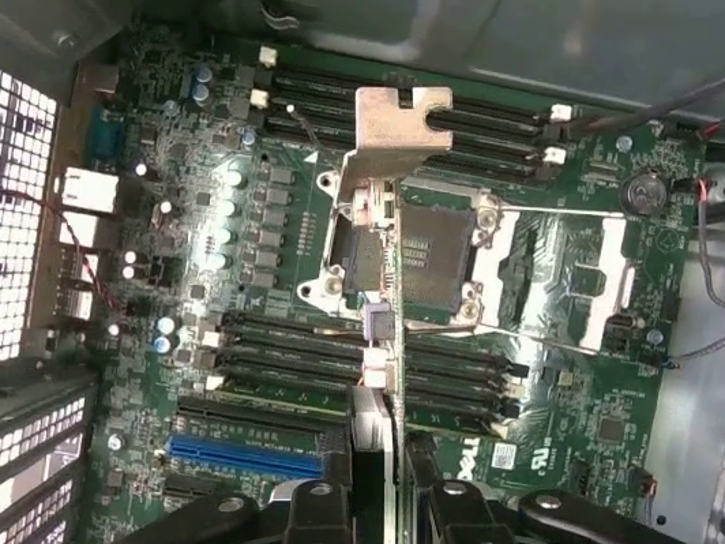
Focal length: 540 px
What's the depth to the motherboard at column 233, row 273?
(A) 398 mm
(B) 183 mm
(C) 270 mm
(C)

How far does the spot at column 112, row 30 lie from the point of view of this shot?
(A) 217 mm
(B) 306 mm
(A)

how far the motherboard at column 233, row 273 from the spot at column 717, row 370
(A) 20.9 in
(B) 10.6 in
(B)

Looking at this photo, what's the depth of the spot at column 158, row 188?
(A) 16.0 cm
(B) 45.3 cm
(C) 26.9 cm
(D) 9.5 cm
(C)

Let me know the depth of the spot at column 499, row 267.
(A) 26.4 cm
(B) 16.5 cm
(A)

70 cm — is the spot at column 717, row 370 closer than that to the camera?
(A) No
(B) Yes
(B)

